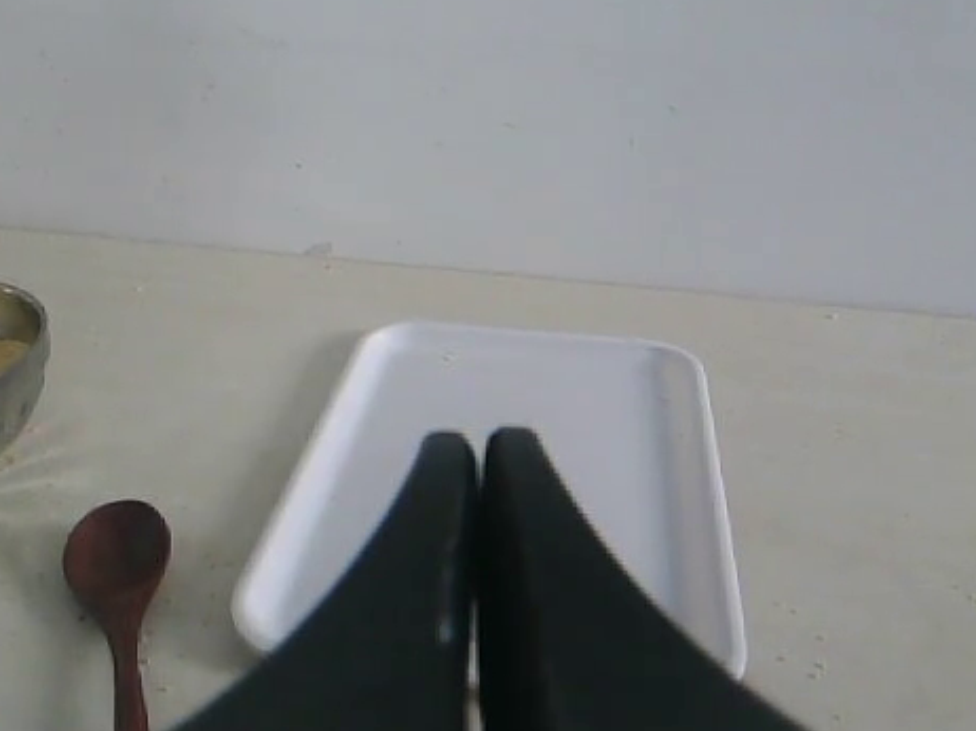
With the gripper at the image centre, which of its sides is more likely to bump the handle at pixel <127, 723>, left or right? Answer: left
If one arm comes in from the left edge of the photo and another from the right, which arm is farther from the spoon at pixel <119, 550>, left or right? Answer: right
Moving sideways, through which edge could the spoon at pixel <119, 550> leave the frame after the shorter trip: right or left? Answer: left
